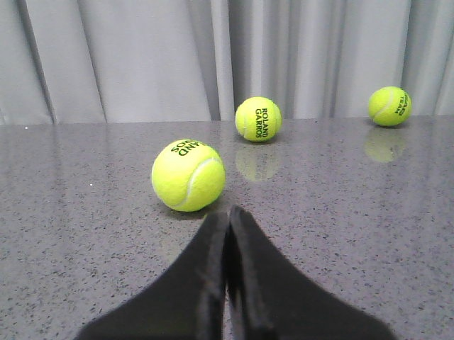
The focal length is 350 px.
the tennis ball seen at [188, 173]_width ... 0.066 m
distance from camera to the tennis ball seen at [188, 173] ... 0.301 m
